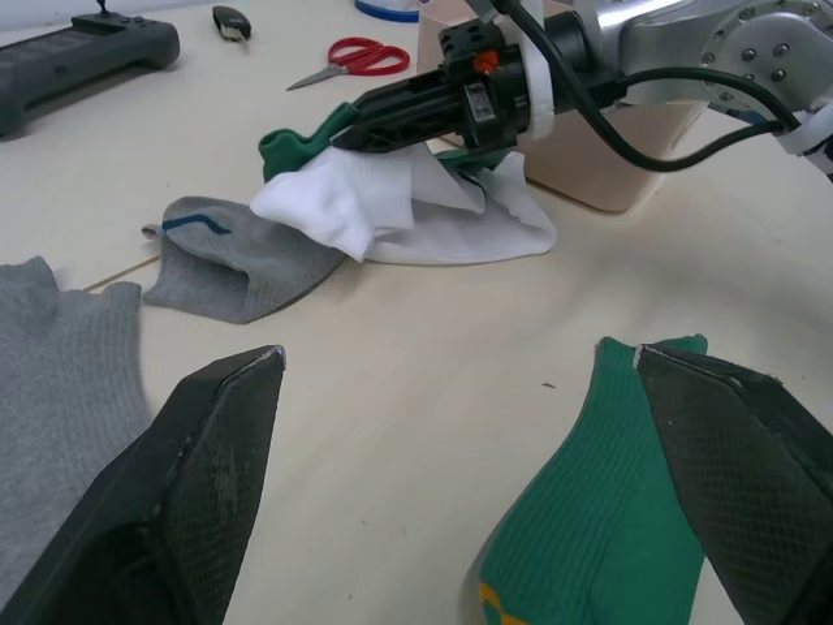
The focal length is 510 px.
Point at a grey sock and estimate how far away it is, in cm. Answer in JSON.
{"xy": [236, 266], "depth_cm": 26.6}
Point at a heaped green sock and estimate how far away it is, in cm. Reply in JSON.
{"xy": [596, 547], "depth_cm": 20.9}
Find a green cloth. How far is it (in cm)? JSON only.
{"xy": [288, 150], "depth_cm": 28.5}
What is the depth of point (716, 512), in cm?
7.6
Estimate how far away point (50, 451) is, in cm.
21.4
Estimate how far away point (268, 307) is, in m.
0.284
